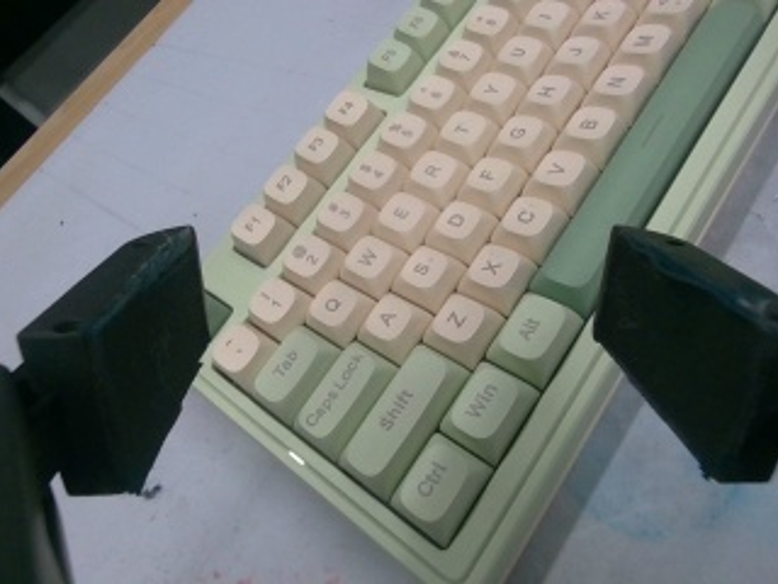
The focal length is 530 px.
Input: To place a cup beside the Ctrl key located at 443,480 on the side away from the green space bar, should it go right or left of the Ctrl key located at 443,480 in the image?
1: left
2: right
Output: 1
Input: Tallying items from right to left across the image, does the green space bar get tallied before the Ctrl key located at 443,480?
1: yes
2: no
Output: 1
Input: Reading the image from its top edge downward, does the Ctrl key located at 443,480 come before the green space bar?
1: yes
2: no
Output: 2
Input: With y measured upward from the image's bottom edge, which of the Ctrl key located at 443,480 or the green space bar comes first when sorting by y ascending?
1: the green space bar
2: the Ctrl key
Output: 2
